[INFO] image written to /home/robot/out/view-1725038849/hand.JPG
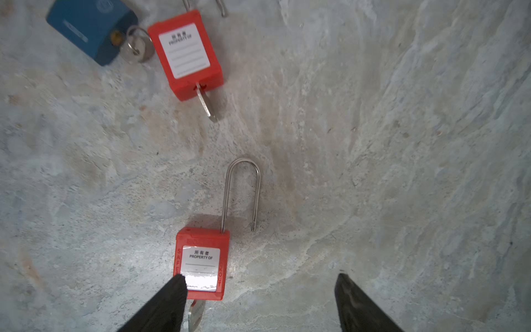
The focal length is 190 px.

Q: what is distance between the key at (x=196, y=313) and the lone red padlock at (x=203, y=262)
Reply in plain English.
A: The direct distance between the key at (x=196, y=313) and the lone red padlock at (x=203, y=262) works out to 5.1 cm.
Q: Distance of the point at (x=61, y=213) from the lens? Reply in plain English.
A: From the lens, the point at (x=61, y=213) is about 14.8 cm away.
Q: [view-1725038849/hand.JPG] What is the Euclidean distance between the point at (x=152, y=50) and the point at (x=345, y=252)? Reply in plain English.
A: The vector from the point at (x=152, y=50) to the point at (x=345, y=252) has a length of 23.1 cm.
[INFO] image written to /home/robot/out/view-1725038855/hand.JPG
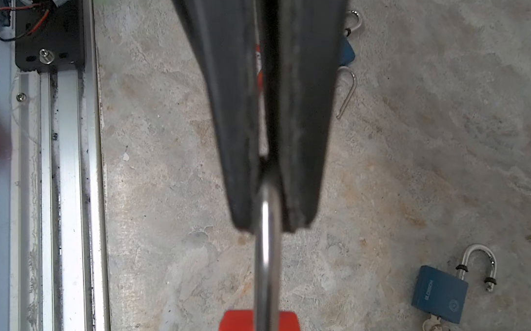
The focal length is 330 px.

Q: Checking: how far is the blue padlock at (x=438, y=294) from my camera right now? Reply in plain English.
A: The blue padlock at (x=438, y=294) has a depth from the camera of 30.7 cm.
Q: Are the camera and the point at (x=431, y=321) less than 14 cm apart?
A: nope
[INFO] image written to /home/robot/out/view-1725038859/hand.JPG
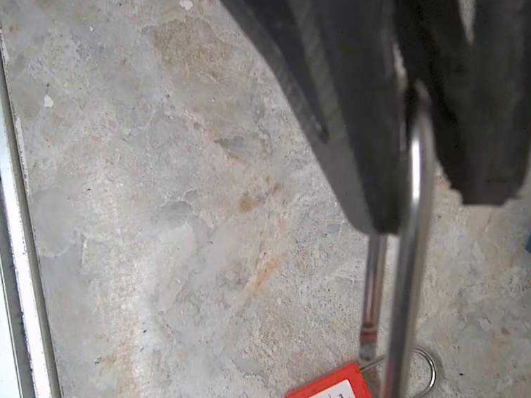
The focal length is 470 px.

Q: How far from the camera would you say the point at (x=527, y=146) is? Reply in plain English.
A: The point at (x=527, y=146) sits 6.2 cm from the camera.
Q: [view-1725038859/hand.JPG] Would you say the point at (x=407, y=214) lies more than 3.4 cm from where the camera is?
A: yep
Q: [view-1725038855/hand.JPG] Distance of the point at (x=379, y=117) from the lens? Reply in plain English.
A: Relative to the camera, the point at (x=379, y=117) sits at a depth of 38.6 cm.
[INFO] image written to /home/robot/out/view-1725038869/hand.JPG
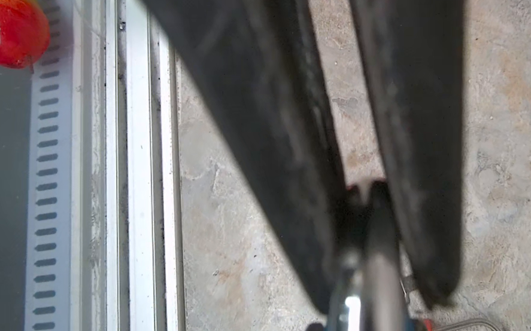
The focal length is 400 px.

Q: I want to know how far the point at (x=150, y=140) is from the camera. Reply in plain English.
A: Looking through the camera, the point at (x=150, y=140) is about 35.0 cm away.
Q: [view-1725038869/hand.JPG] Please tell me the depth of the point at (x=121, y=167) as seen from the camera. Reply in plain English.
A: The camera's distance to the point at (x=121, y=167) comes out to 35.9 cm.
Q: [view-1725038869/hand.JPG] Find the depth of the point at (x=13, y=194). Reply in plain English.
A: The photo places the point at (x=13, y=194) at a depth of 39.0 cm.
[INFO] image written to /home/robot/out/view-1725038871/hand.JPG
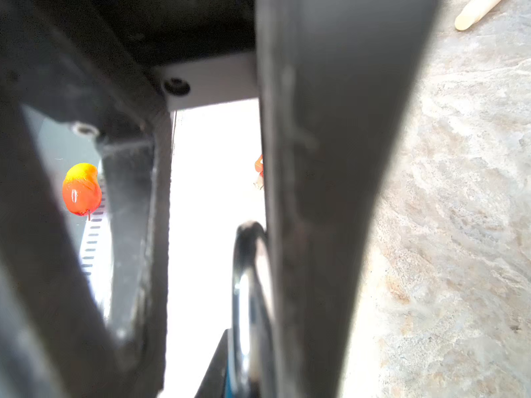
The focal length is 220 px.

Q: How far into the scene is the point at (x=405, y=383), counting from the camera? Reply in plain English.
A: Looking through the camera, the point at (x=405, y=383) is about 25.0 cm away.
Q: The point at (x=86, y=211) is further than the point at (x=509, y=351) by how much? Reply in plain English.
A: The point at (x=86, y=211) is more remote from the camera than the point at (x=509, y=351) by 5.6 cm.
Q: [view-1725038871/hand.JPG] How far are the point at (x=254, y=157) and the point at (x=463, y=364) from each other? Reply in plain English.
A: The 3D distance between the point at (x=254, y=157) and the point at (x=463, y=364) comes to 35.5 cm.
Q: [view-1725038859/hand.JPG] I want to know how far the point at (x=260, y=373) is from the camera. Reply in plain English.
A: Along the camera's viewing axis, the point at (x=260, y=373) is 27.8 cm out.
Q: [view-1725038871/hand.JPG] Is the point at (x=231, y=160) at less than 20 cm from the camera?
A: nope
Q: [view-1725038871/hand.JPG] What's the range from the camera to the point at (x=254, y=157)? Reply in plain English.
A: Looking through the camera, the point at (x=254, y=157) is about 36.6 cm away.
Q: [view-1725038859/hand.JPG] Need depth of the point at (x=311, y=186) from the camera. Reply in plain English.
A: The point at (x=311, y=186) has a depth from the camera of 30.0 cm.
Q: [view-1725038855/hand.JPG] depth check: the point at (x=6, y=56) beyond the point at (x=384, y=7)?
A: nope
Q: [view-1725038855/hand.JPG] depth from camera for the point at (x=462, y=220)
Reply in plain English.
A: As far as I can tell, the point at (x=462, y=220) is 35.1 cm from the camera.
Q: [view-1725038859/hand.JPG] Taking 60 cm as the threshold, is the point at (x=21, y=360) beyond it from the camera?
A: nope
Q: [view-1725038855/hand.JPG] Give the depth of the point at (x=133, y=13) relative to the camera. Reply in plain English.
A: From the lens, the point at (x=133, y=13) is about 41.2 cm away.
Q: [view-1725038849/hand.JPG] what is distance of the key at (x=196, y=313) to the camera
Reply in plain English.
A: The key at (x=196, y=313) lies at roughly 15.7 cm from the camera.
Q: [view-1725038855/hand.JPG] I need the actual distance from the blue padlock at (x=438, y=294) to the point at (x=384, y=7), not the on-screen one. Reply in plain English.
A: The Euclidean distance from the blue padlock at (x=438, y=294) to the point at (x=384, y=7) measures 31.8 cm.
